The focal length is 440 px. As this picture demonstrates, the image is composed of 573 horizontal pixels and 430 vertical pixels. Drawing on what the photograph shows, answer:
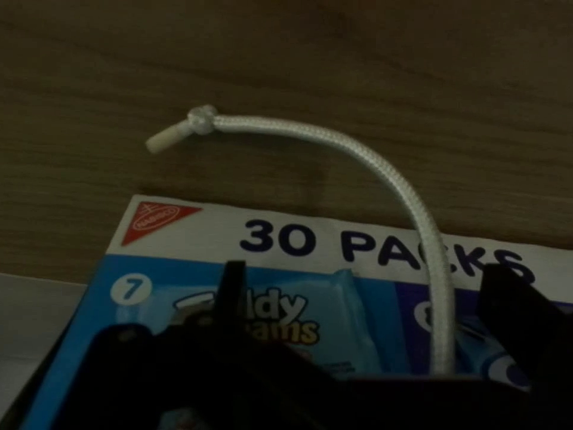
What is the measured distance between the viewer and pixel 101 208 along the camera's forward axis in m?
0.223

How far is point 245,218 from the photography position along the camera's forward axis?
0.208 metres

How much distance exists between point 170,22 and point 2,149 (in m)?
0.106

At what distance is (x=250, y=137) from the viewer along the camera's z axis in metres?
0.192

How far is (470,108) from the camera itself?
178 mm

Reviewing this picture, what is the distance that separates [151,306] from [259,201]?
7.8 centimetres

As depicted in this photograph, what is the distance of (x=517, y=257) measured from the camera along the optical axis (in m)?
0.211

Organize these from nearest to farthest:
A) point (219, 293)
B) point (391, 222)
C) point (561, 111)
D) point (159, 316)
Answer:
point (219, 293), point (159, 316), point (561, 111), point (391, 222)

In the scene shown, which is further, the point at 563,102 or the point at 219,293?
the point at 563,102

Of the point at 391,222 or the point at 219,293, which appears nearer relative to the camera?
the point at 219,293

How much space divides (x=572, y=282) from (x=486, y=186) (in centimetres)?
5.9

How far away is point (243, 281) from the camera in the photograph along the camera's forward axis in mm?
142

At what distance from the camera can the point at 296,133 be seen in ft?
0.593

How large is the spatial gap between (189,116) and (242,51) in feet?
0.118

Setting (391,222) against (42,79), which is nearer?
(42,79)

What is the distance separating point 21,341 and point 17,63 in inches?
8.41

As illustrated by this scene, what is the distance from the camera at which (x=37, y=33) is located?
167 millimetres

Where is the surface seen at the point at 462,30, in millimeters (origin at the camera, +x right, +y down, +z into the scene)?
(63, -67, 159)

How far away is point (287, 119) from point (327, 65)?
28mm

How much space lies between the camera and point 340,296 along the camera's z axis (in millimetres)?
174

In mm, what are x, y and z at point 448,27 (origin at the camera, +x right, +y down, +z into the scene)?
(58, -67, 158)

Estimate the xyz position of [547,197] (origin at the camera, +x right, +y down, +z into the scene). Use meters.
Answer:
(0.121, -0.008, 0.205)

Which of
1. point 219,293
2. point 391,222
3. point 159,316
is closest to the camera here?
point 219,293
